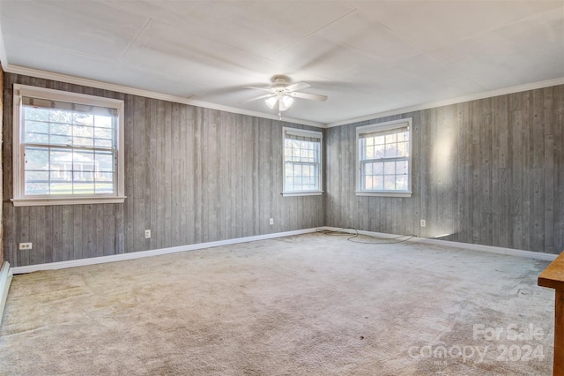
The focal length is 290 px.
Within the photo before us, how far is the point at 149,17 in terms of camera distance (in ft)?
8.30

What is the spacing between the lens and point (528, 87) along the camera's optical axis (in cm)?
424

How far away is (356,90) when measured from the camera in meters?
4.52

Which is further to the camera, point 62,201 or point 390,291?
point 62,201

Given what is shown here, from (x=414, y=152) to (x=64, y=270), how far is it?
19.0 feet

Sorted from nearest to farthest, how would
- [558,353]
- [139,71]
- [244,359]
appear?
[558,353] → [244,359] → [139,71]

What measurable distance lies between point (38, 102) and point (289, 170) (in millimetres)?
4313

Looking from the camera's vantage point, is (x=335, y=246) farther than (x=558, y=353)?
Yes

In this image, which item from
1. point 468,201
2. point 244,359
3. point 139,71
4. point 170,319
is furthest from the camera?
point 468,201

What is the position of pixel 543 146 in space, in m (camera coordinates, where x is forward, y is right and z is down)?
(4.16, 3.69, -0.58)

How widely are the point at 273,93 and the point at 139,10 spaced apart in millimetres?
1960

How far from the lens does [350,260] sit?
4.12 meters

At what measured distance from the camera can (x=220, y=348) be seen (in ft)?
6.33

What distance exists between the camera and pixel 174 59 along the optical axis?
11.1 feet

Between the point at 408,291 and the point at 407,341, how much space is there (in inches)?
39.3

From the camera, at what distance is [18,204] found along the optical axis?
11.8 feet

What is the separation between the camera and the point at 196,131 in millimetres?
5086

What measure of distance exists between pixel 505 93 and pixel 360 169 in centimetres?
277

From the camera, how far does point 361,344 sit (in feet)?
6.40

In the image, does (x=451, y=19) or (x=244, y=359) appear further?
(x=451, y=19)

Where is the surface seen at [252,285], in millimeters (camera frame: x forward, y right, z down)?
(3127, -313, 1034)

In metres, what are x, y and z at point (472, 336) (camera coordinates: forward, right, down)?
(2.04, 1.32, 1.03)

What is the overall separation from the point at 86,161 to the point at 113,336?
9.47 feet
